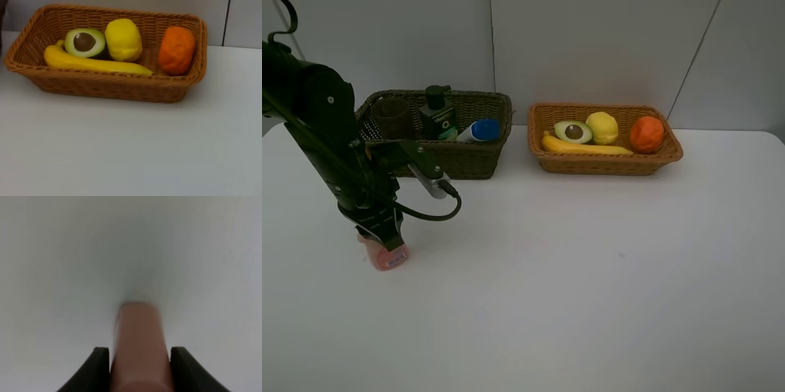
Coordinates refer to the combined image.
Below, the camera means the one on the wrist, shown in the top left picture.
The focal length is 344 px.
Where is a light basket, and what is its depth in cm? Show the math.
Location: (113, 91)
Edge pixels: (11, 45), (206, 61)
Size in the image = √((206 - 11)² + (61 - 45)²) = 196 px
True size ≈ 29.4 cm
Distance = focal length × true size / size in the image = 344 × 29.4 / 196 = 51.6 cm
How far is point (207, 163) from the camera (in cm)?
47.9
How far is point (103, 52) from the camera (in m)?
0.56
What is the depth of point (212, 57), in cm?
65.6
